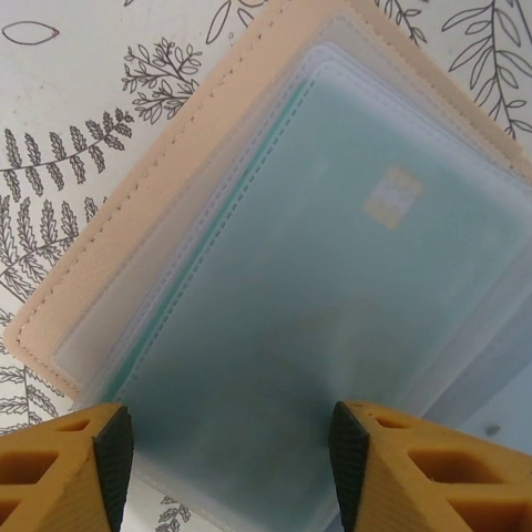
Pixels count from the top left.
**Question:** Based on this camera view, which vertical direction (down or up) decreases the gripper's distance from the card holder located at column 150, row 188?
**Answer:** Up.

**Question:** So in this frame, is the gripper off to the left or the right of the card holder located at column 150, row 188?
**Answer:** Right.

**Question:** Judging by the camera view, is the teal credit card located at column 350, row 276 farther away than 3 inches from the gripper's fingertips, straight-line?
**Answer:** No.

